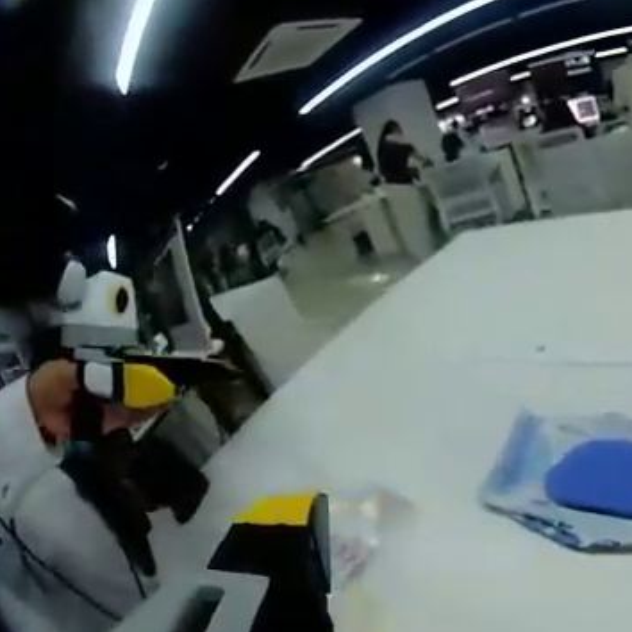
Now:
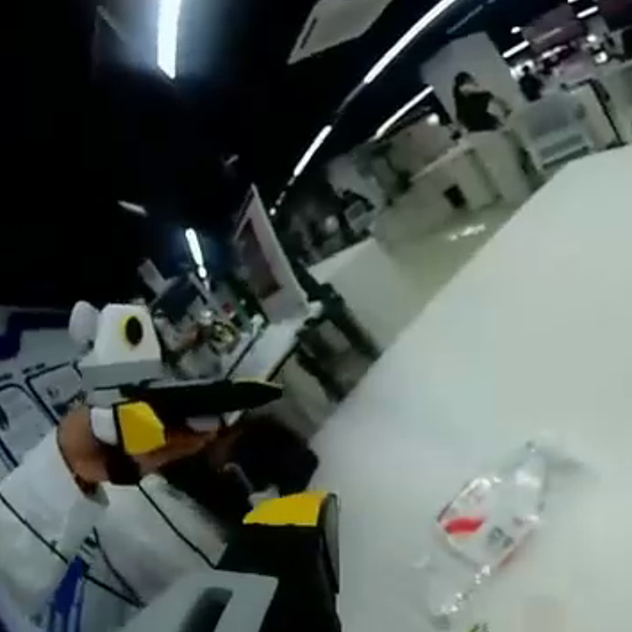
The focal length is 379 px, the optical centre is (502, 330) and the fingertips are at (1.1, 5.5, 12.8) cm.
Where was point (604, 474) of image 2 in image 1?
[427, 511]
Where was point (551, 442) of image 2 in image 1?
[390, 482]
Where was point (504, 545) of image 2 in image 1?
[349, 560]
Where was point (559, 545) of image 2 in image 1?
[390, 563]
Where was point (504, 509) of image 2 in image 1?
[351, 532]
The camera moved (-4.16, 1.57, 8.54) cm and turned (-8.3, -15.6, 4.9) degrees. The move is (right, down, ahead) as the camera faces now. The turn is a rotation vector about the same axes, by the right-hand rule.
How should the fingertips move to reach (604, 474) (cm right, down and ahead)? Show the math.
Match in image 1: (427, 511)
Lens distortion: too large to triangulate
Depth ≈ 27.4 cm
Right of the camera ≈ 8.0 cm
Down from the camera ≈ 11.3 cm
From the fingertips = (right, down, depth) − fingertips = (8.0, 11.3, 27.4) − (1.1, 5.5, 12.8) = (6.9, 5.8, 14.6) cm
Is that point where the fingertips would close? no
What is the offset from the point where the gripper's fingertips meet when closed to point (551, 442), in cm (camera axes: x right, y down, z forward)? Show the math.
Match in image 1: (390, 482)
Lens distortion: too large to triangulate
Depth ≈ 32.8 cm
Right of the camera ≈ 4.4 cm
Down from the camera ≈ 10.1 cm
From the fingertips = (right, down, depth) − fingertips = (4.4, 10.1, 32.8) − (1.1, 5.5, 12.8) = (3.3, 4.6, 20.0) cm
Is that point where the fingertips would close? no
